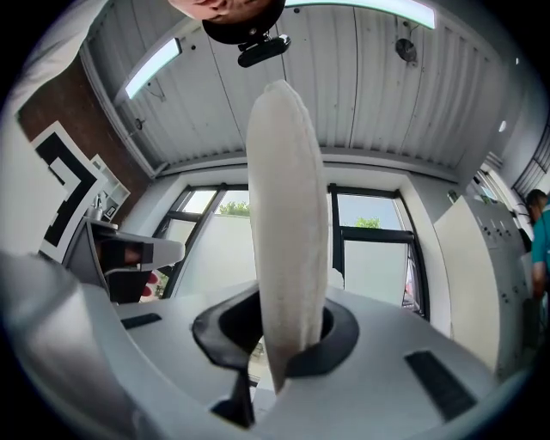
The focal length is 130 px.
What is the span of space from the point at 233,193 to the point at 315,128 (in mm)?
1480

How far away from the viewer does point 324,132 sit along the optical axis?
4.453 ft

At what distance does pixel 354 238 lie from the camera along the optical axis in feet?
3.895

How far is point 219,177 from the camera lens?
191.0cm

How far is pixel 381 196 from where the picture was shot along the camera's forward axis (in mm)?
1439

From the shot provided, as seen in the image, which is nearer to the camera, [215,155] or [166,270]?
[166,270]

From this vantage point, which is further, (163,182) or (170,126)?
(163,182)

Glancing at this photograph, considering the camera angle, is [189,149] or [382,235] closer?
[382,235]

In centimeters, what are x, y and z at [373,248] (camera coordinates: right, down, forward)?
(94.7, 31.7, 112.2)

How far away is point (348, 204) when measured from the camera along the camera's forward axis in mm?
1487

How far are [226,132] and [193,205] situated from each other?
1.319m

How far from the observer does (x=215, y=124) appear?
146.4cm

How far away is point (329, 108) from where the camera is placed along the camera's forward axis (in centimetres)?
111.6

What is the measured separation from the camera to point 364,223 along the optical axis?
51.55 inches

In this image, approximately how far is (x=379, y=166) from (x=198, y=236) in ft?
8.020

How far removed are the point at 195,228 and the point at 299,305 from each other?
186.2 centimetres

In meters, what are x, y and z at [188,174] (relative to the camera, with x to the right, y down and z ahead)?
(-1.597, -0.750, 1.973)

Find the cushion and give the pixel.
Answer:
(288,215)
